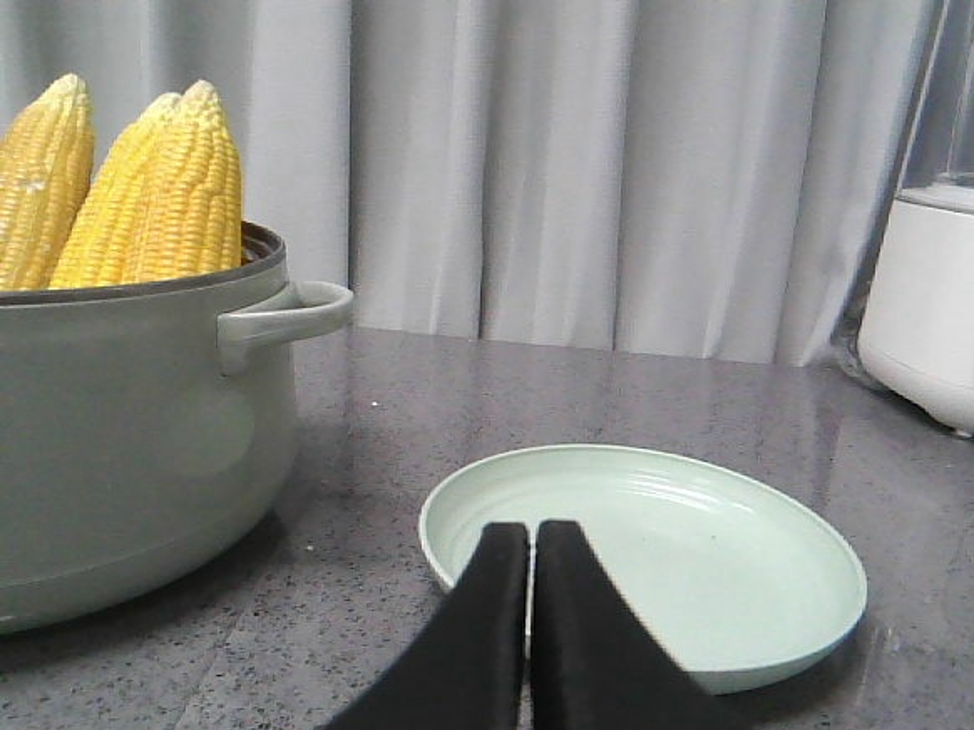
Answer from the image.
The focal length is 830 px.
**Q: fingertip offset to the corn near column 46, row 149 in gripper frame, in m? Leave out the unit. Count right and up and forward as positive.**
(-0.242, 0.027, 0.335)

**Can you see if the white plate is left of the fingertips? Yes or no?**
no

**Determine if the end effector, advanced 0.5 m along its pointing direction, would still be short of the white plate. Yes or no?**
no

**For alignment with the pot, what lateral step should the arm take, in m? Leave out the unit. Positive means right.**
-0.136

